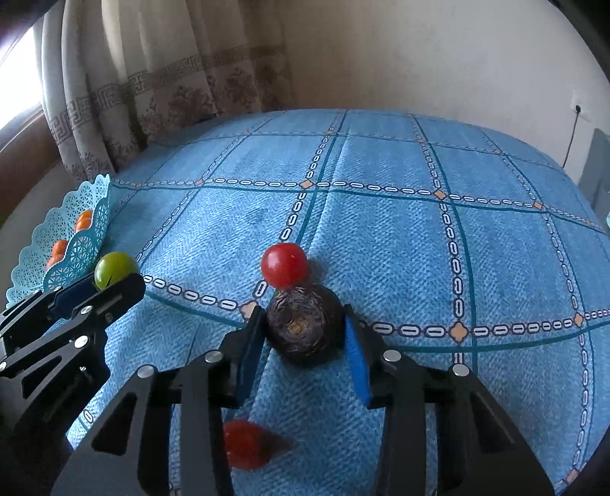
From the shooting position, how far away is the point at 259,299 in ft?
0.473

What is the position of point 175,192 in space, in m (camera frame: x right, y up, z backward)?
(-0.151, 0.071, -0.244)

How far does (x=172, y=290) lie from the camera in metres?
0.153

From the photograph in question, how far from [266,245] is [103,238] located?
0.193m

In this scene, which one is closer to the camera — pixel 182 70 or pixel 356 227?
pixel 356 227

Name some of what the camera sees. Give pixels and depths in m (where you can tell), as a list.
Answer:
- blurred red fruit (244, 444): 0.073 m
- basket (82, 244)
- red tomato (284, 265): 0.135 m
- dark brown round fruit (305, 328): 0.105 m

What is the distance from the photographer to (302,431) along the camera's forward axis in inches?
3.56

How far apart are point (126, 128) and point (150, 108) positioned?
0.071 meters

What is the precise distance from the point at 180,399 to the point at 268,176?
8.49 inches

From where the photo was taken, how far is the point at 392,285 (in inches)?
5.42

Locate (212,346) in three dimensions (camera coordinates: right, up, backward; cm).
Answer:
(-5.4, -5.7, -12.6)

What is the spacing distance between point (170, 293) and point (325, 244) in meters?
0.119

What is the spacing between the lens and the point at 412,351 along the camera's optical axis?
10.9 centimetres

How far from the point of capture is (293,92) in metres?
0.902

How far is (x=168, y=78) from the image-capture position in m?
0.387

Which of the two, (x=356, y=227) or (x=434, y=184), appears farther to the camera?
(x=434, y=184)

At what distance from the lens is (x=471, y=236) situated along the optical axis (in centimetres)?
15.1

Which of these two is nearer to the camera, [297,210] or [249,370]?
[249,370]
